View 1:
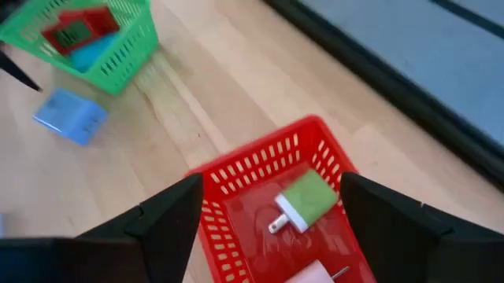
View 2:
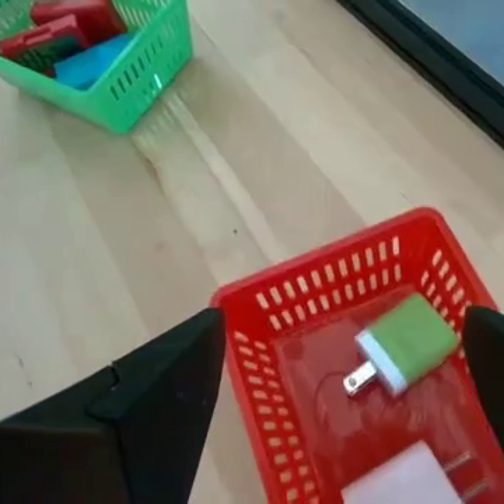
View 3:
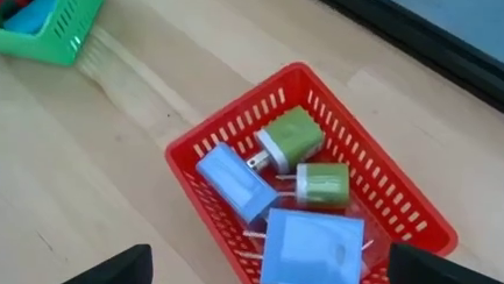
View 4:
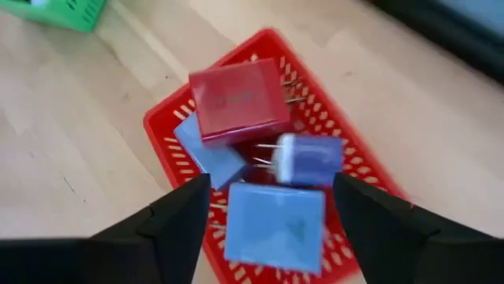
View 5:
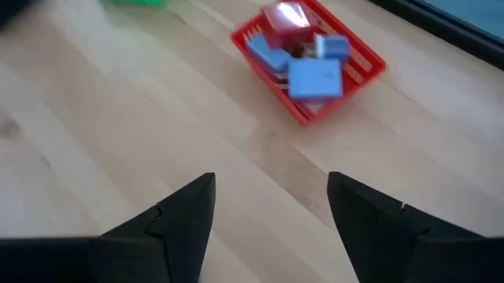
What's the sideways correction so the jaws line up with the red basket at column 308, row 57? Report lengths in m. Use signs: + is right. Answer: 0.057
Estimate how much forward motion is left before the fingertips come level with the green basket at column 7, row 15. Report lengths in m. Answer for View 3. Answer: 0.317
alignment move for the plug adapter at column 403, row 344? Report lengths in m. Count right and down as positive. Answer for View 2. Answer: 0.033, 0.059
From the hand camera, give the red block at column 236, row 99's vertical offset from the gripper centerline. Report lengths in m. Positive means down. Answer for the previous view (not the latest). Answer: -0.025
